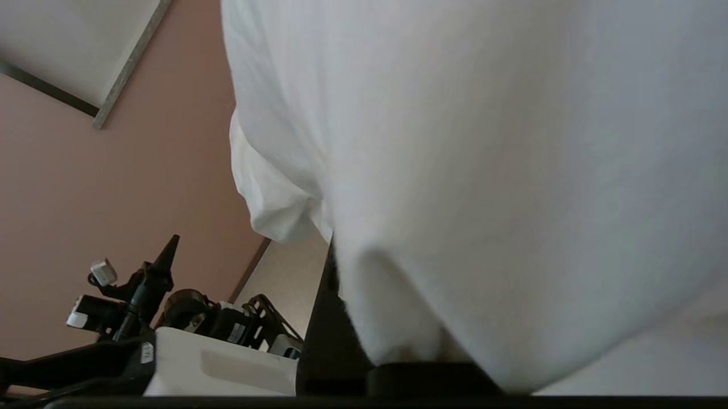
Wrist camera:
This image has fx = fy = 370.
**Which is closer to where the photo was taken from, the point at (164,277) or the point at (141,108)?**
point at (164,277)

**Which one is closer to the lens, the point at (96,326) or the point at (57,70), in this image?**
point at (96,326)

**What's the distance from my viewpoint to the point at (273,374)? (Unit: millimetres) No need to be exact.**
516

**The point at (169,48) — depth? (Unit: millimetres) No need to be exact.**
1488

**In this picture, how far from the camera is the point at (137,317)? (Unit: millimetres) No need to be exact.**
694

